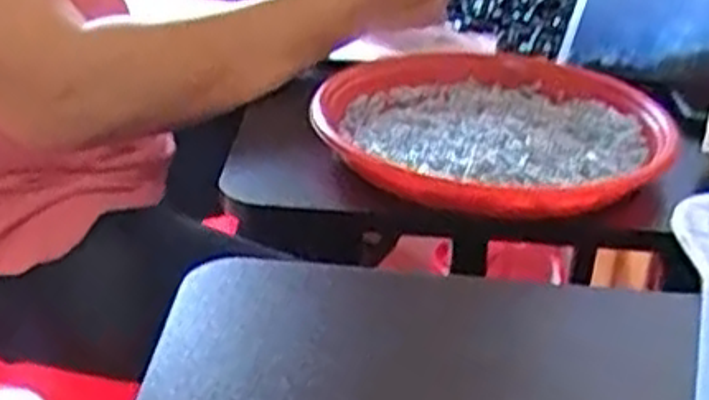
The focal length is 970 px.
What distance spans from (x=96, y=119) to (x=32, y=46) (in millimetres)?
72

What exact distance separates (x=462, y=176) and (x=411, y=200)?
0.113 ft

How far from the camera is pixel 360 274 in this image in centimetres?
52.0

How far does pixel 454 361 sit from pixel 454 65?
33.5 cm

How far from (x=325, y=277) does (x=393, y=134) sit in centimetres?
18.8

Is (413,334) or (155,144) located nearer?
(413,334)

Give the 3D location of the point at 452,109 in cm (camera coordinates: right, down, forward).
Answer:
(7.1, -6.6, 71.0)

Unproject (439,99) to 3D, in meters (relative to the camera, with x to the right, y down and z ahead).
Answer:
(0.063, -0.075, 0.726)

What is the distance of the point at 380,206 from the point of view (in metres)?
0.628

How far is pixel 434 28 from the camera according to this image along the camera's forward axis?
882mm

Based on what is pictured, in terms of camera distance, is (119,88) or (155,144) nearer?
(119,88)

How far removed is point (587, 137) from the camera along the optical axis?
691mm

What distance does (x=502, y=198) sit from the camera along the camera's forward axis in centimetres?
58.1

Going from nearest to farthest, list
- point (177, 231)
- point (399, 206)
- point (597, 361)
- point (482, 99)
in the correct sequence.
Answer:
point (597, 361) → point (399, 206) → point (482, 99) → point (177, 231)

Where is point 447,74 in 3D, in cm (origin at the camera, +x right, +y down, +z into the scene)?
(7.4, -9.9, 77.5)

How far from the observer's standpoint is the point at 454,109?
2.331ft

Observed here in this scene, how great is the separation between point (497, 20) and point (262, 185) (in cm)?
39.6

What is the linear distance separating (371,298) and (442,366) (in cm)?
5.0

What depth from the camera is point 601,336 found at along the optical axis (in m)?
0.490

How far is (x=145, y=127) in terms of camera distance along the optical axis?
2.124 feet

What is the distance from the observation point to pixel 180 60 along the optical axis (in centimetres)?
68.4

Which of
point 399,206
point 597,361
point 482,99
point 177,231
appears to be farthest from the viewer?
point 177,231

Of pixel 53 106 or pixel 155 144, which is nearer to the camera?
pixel 53 106
